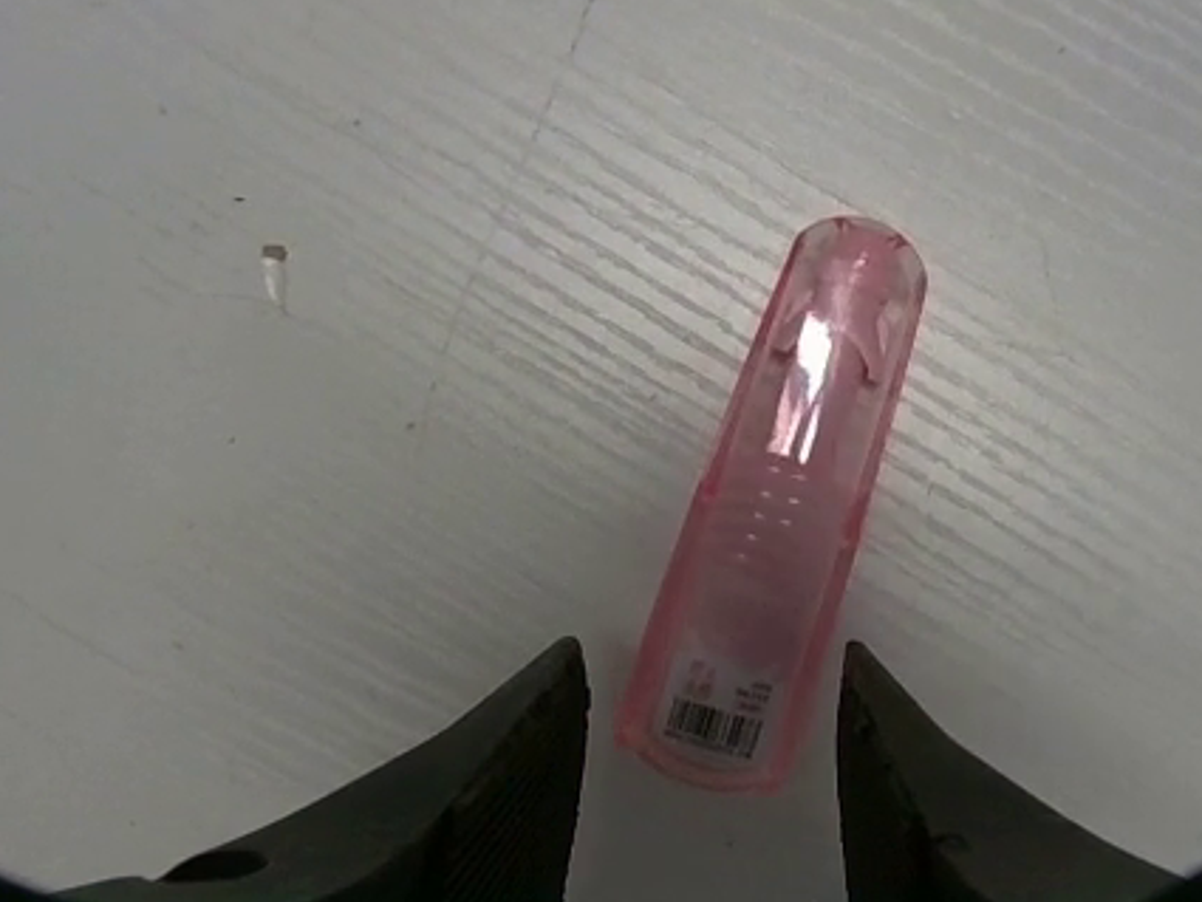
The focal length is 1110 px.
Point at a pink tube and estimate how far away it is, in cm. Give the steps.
Position in the image: (719, 694)
Endpoints: (694, 780), (873, 220)
Size in the image = sqrt((873 - 694)^2 + (780 - 220)^2) = 588 px
Actual size: about 8.9 cm
Depth = focal length * actual size / size in the image = 1110 * 8.9 / 588 = 16.8 cm
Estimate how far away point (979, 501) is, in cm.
16.9
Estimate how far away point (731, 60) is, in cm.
16.3
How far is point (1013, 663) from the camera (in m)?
0.171
